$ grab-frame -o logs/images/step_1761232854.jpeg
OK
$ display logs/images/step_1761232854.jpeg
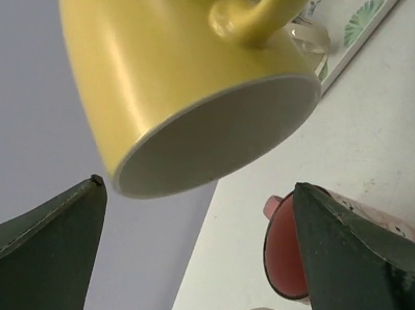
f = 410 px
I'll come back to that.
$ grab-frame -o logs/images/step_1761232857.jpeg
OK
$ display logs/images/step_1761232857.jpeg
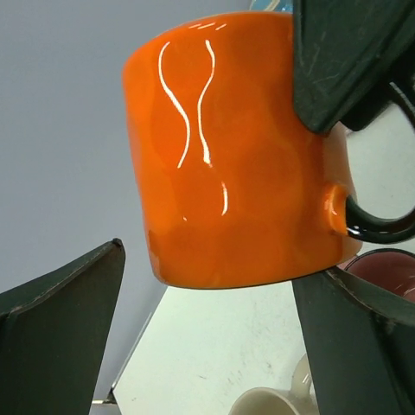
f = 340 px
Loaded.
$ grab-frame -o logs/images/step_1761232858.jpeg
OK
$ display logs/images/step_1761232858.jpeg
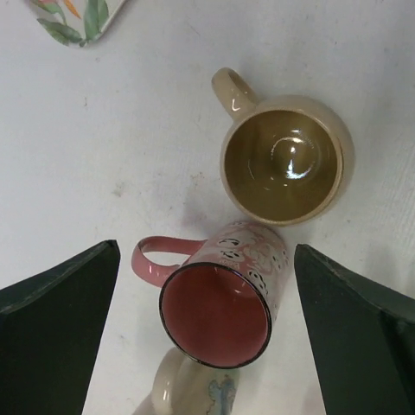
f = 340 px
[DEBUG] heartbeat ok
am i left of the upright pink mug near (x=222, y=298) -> Yep.
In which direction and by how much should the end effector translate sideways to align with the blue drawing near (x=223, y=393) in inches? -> Right by 0.5 inches.
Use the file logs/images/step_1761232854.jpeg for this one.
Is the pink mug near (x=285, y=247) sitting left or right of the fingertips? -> Right.
